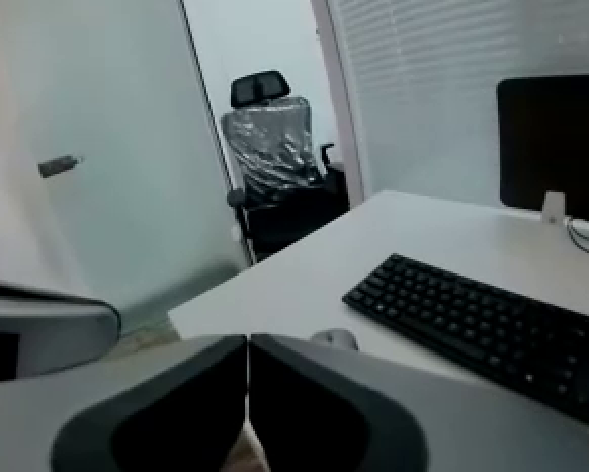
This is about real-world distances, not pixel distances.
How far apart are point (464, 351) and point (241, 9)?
2176mm

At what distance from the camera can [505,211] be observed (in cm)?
57.7

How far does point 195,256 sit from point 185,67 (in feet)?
3.361

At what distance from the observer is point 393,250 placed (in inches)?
21.74

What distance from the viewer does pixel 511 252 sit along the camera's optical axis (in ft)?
1.523

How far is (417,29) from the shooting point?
552 mm

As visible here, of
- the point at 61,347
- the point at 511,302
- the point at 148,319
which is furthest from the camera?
the point at 148,319

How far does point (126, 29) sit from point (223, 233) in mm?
1208

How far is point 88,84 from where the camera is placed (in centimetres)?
111.0

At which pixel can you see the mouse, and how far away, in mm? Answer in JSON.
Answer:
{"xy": [337, 337], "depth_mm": 375}

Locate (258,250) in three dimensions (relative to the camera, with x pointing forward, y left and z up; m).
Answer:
(1.482, 0.174, -0.071)

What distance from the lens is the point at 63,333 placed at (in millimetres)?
108

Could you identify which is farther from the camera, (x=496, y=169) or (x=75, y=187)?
(x=75, y=187)

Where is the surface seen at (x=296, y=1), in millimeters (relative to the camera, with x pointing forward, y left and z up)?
(1896, -71, 1740)

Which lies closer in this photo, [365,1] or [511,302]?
[511,302]

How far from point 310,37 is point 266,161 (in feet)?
3.988

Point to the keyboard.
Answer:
(539, 351)

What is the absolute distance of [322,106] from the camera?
226.6 centimetres

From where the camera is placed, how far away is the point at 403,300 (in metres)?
0.406
